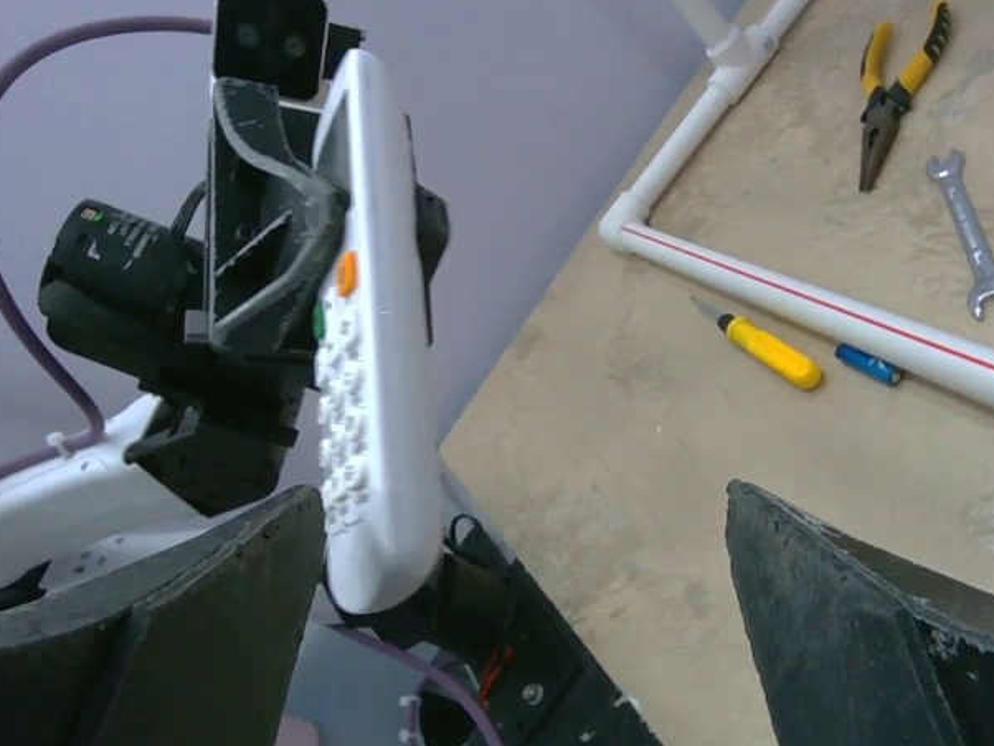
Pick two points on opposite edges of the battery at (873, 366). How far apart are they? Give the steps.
Physical size: about 4.1 cm
Opposite edges: (836, 348), (900, 380)
Size in pixels = sqrt((900 - 836)^2 + (380 - 348)^2) = 72 px
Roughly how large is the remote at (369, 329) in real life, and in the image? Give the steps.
Physical size: about 14.2 cm
Opposite edges: (350, 52), (389, 607)
Size in pixels = sqrt((389 - 350)^2 + (607 - 52)^2) = 556 px
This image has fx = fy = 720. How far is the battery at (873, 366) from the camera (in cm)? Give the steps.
Distance = focal length * physical size / size in pixels = 720 * 4.1 / 72 = 41.0 cm
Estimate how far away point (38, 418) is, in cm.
63.3
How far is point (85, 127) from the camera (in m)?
0.595
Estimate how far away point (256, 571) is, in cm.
11.1
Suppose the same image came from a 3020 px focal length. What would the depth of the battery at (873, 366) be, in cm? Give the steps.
Distance = focal length * physical size / size in pixels = 3020 * 4.1 / 72 = 172.0 cm
